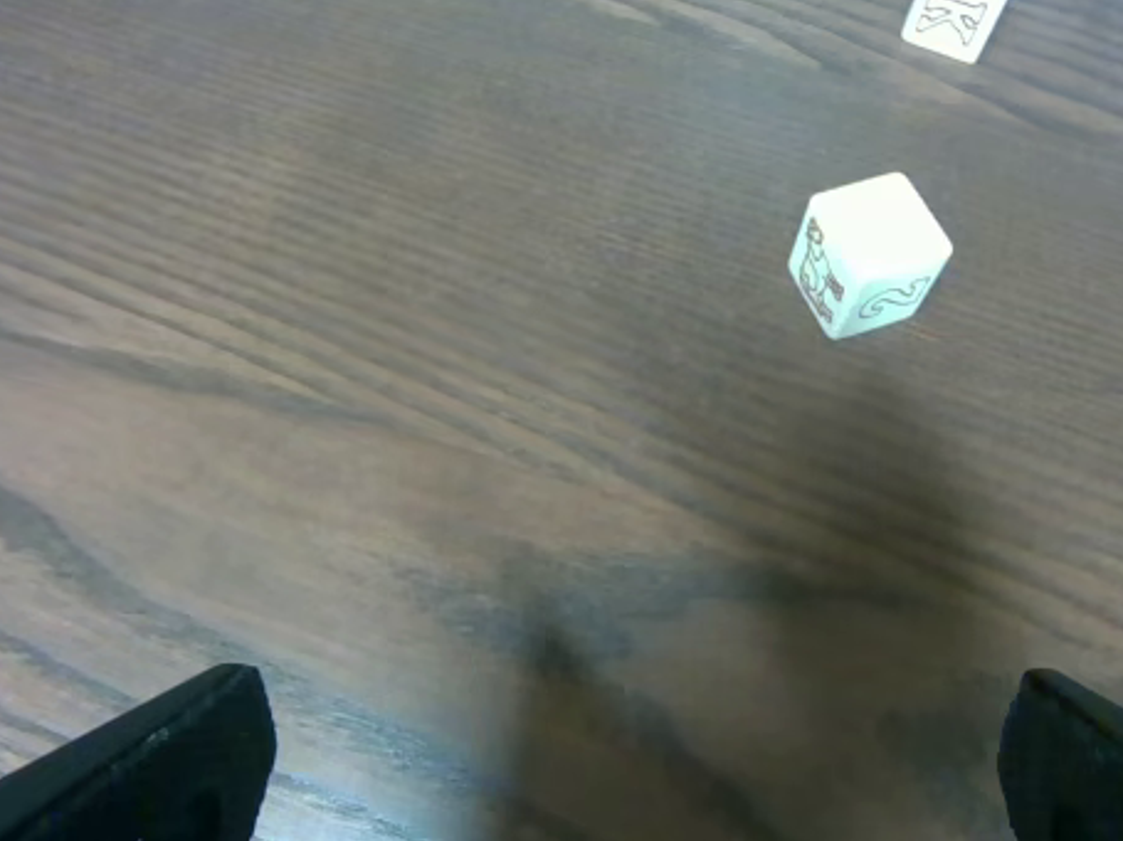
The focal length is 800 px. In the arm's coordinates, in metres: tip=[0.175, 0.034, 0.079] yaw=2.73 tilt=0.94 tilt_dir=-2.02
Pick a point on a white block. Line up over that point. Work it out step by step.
White block: at (867, 255)
Where the gripper would land: (601, 772)
Error right in the picture ≈ 0.065 m
Error up in the picture ≈ 0.122 m
Picture right, in the arm's axes = (cos(yaw), sin(yaw)) = (cos(2.73), sin(2.73)) = (-0.916, 0.400)
Picture up, in the arm's axes = (-sin(yaw), cos(yaw)) = (-0.400, -0.916)
Move = error right × picture right + error up × picture up = 0.065 × (-0.916, 0.400) + 0.122 × (-0.400, -0.916) = (-0.108, -0.086) m
Target = tip + move = (0.175, 0.034) + (-0.108, -0.086) = (0.067, -0.052) m
Distance to move = √((-0.108)² + (-0.086)²) = 0.138 m
Lined up before the move (within 0.02 m)? 0.138 ≥ 0.02, so no
